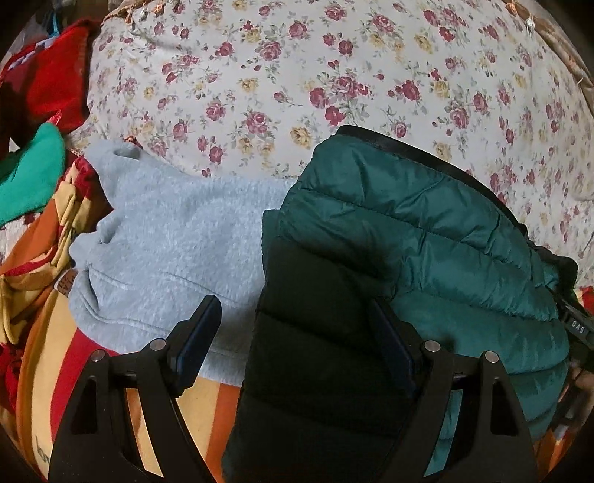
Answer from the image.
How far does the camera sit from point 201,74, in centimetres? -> 23.9
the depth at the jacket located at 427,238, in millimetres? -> 123
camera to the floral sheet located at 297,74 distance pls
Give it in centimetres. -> 22.1
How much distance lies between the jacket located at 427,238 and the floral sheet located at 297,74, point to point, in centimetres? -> 23.5
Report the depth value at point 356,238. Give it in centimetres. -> 12.6
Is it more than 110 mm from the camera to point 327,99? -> yes
